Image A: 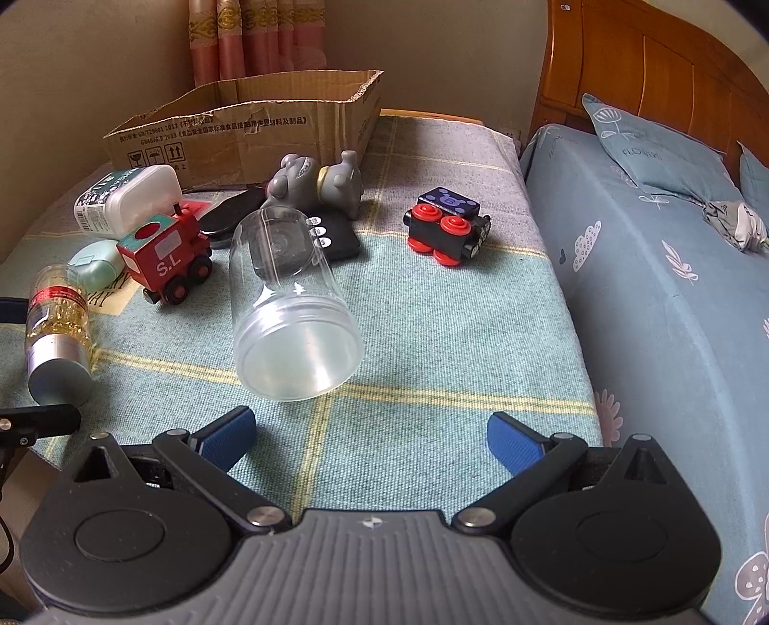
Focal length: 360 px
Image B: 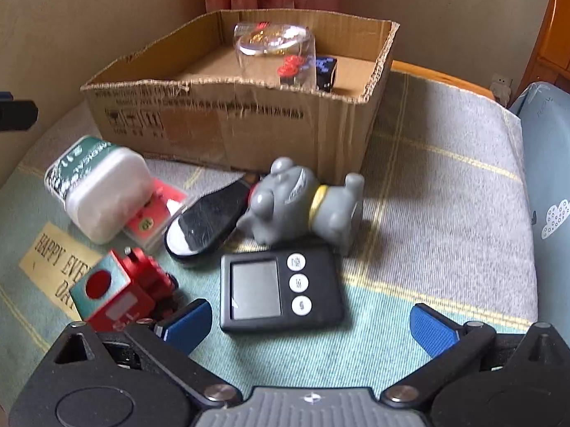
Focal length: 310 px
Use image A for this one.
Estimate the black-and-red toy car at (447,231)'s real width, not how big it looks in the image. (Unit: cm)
around 5.0 centimetres
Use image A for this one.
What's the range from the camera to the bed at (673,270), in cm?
around 43.0 centimetres
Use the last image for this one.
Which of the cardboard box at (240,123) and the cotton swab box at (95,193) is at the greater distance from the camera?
the cardboard box
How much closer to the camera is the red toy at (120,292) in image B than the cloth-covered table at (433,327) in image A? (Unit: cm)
6.6 centimetres
